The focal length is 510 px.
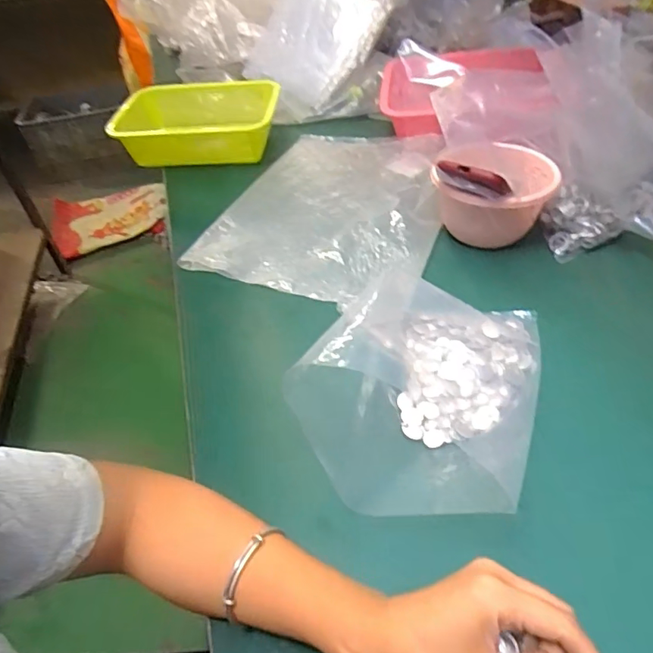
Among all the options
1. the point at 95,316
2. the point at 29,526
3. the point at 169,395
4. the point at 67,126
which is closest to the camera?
the point at 29,526

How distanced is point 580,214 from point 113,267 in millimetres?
1722

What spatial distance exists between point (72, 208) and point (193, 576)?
2.27m

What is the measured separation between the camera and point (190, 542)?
0.34m

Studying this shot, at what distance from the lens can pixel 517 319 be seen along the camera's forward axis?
0.55 m

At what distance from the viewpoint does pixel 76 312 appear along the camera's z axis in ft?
5.81

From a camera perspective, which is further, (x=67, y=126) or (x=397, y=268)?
(x=67, y=126)

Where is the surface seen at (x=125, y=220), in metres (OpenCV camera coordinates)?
(-0.819, -0.433, 2.065)

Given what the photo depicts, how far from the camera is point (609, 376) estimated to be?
54.0cm

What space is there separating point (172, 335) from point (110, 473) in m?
1.35

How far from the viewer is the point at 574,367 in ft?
1.81

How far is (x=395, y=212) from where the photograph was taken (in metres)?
0.70

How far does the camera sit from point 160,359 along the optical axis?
1646 millimetres

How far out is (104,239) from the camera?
2.05 metres

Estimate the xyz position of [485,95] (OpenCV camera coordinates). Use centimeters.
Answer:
(22.4, -32.5, 71.5)

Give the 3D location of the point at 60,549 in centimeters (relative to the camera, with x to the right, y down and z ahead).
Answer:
(-16.3, 13.7, 31.0)

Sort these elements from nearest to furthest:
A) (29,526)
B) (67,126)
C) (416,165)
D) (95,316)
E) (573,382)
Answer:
(29,526), (573,382), (416,165), (95,316), (67,126)

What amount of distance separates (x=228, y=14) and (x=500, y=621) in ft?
3.64

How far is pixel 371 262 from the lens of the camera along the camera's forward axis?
2.097ft

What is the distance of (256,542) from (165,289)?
1.53 meters

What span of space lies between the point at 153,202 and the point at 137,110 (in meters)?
1.19

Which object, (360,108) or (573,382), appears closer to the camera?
(573,382)
